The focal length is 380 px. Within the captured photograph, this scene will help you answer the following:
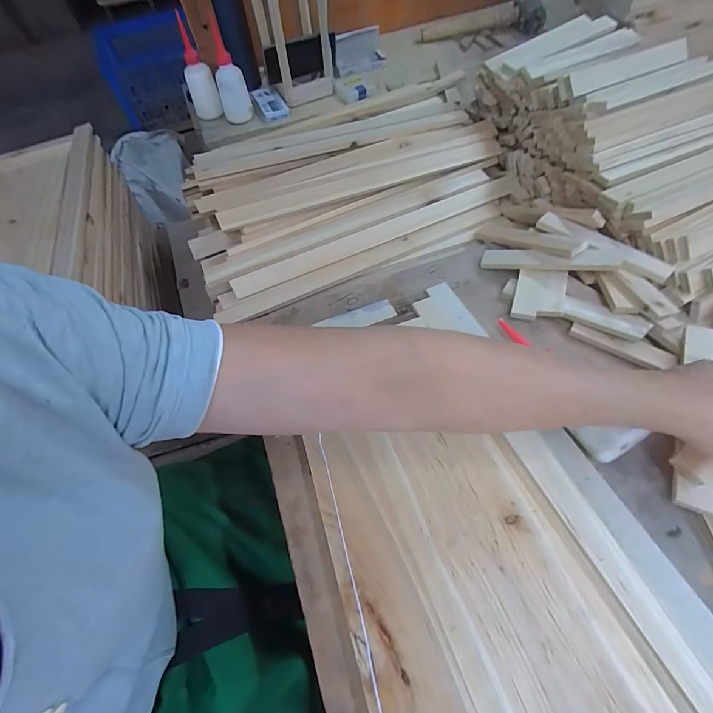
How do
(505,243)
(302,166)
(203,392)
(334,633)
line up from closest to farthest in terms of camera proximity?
(203,392) < (334,633) < (505,243) < (302,166)

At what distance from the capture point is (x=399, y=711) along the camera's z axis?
0.946 ft

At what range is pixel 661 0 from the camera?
2.306 feet

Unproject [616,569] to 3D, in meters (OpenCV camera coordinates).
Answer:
(0.211, 0.173, 0.319)

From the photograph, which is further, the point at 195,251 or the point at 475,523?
the point at 195,251

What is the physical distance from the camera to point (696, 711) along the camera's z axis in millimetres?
273

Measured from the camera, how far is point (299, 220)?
55.1 cm

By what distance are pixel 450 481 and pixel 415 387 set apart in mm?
172

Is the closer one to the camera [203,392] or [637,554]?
[203,392]

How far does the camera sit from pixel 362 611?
0.323m

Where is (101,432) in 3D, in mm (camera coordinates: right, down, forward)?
(-130, 39, 195)

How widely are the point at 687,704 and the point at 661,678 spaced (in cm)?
1.7

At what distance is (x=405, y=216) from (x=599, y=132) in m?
0.260

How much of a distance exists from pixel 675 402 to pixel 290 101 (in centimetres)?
92.3

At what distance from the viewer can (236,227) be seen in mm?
538

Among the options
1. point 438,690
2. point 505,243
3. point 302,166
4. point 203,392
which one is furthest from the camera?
point 302,166

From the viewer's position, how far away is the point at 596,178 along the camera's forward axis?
1.622 ft

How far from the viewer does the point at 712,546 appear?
33.3 centimetres

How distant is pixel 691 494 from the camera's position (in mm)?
332

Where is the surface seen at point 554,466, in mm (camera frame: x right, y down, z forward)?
(185, 102, 363)

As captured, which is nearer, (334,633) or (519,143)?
(334,633)

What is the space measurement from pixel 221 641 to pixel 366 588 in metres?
0.156

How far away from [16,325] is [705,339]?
57.4 cm
